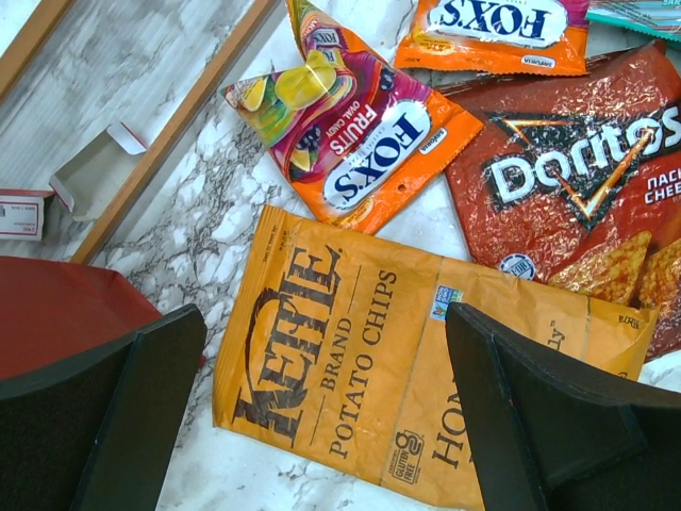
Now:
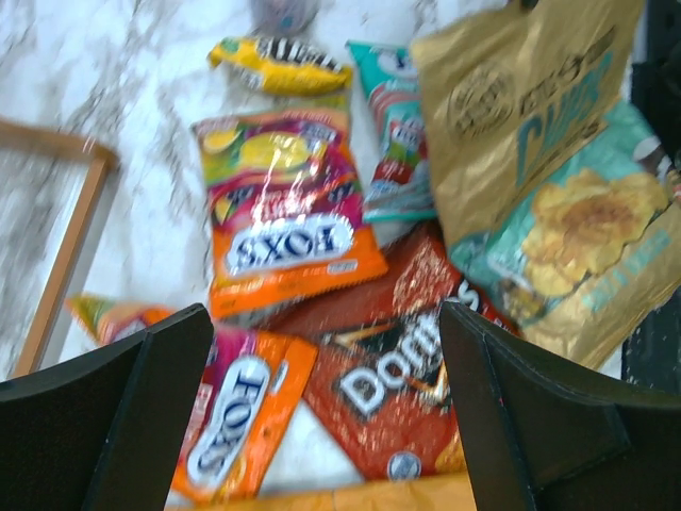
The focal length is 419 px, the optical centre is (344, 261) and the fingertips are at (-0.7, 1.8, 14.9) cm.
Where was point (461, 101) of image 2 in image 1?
out of view
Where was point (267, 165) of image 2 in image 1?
out of view
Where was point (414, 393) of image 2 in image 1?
[563, 199]
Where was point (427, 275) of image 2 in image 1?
[633, 88]
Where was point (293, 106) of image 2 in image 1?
out of view
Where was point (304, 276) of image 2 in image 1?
[497, 56]
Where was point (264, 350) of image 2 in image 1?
[433, 105]
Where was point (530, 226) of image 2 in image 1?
out of view
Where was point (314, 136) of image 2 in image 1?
out of view
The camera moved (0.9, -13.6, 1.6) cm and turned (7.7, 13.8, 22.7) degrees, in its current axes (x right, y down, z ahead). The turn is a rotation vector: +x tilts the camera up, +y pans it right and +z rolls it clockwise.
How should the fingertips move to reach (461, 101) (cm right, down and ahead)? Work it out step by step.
Match in image 1: out of view, so can't triangulate
Depth ≈ 22.7 cm
Right of the camera = (x - centre x) * depth / focal length = (461 - 344) * 22.7 / 419 = 6.3 cm
Down from the camera = (y - centre y) * depth / focal length = (101 - 261) * 22.7 / 419 = -8.7 cm
Offset = (right, down, depth) - fingertips = (6.3, -8.7, 22.7) - (-0.7, 1.8, 14.9) = (7.0, -10.5, 7.8) cm
Is that point where the fingertips would close? no
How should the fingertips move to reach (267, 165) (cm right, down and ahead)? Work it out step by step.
Match in image 1: out of view, so can't triangulate
Depth ≈ 31.9 cm
Right of the camera = (x - centre x) * depth / focal length = (267 - 344) * 31.9 / 419 = -5.9 cm
Down from the camera = (y - centre y) * depth / focal length = (165 - 261) * 31.9 / 419 = -7.3 cm
Offset = (right, down, depth) - fingertips = (-5.9, -7.3, 31.9) - (-0.7, 1.8, 14.9) = (-5.2, -9.1, 17.0) cm
Is that point where the fingertips would close? no
